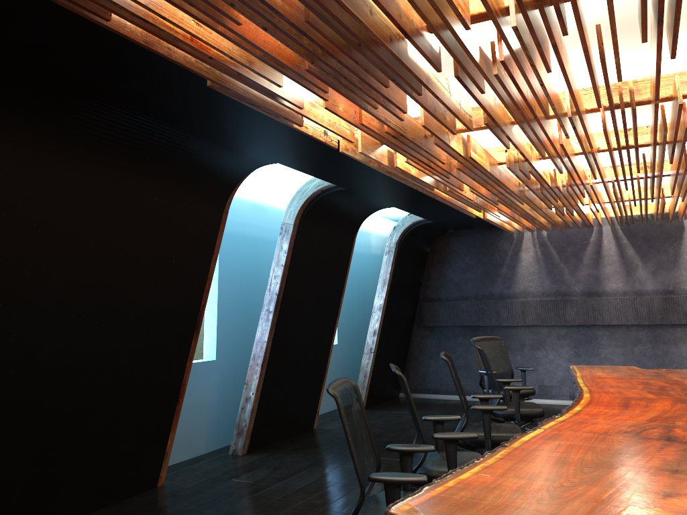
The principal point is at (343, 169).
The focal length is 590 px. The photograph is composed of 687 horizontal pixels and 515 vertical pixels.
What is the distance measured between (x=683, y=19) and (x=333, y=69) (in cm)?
266

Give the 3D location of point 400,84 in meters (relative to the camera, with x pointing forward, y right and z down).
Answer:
(3.48, 0.34, -0.50)

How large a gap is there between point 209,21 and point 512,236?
29.8 feet

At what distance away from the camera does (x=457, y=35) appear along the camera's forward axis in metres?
2.86

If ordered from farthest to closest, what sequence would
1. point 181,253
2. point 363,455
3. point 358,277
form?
point 358,277
point 181,253
point 363,455

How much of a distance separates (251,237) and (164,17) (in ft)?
19.5

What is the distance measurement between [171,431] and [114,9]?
4592mm

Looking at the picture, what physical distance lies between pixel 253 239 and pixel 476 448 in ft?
13.9

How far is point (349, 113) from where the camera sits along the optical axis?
13.5 feet

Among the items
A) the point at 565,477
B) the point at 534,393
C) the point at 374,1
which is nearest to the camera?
the point at 374,1

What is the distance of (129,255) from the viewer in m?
4.95

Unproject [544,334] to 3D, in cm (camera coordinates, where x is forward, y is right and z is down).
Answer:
(1022, 349, 287)

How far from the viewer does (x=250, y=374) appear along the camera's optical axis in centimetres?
700

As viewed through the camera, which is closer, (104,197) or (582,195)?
(104,197)

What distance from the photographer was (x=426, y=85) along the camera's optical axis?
350 centimetres

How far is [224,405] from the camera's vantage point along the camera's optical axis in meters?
7.39

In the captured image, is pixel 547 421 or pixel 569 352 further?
pixel 569 352

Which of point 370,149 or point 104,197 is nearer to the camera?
point 104,197

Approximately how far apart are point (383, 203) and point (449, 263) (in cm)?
373

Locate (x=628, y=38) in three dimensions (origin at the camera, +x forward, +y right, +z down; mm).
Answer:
(4411, 2140, -981)

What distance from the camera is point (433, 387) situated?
10.9 m

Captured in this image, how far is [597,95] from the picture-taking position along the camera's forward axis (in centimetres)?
373

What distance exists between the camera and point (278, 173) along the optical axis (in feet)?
27.8
